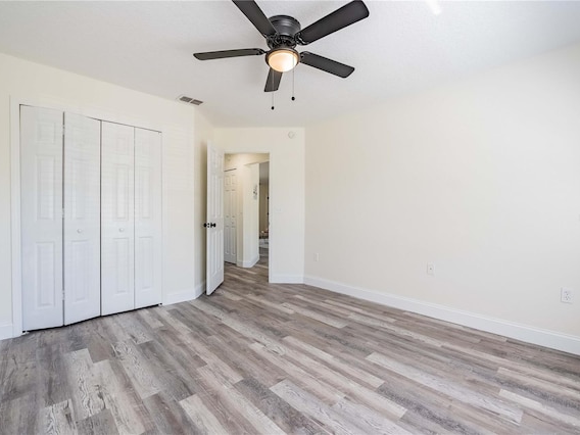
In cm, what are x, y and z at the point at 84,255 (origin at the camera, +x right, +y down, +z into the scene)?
(-207, 38, 278)

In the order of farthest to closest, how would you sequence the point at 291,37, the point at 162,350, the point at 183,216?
1. the point at 183,216
2. the point at 162,350
3. the point at 291,37

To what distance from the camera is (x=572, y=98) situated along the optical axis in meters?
2.27

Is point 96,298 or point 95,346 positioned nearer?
point 95,346

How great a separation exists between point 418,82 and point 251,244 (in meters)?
4.07

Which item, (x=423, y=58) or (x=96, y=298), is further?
(x=96, y=298)

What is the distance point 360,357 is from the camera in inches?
85.3

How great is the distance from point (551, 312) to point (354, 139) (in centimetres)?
269

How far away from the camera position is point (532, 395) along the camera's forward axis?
1.74 metres

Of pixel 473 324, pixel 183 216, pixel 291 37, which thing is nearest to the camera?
pixel 291 37

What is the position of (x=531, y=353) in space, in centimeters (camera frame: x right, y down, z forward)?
(196, 110, 225)

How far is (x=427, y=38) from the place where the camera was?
2.13 metres

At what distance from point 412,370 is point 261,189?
9.89 metres

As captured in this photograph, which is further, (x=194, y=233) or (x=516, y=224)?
(x=194, y=233)

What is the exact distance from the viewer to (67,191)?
8.80 feet

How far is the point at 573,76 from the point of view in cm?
226

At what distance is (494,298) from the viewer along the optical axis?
104 inches

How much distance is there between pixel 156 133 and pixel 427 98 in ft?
10.2

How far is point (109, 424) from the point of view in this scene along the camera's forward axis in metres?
1.47

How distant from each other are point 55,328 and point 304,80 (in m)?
3.41

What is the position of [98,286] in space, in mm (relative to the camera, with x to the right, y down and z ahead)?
(-1989, 716, 2876)

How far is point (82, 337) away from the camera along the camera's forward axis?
8.08 feet

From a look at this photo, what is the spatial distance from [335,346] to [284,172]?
2.79 metres
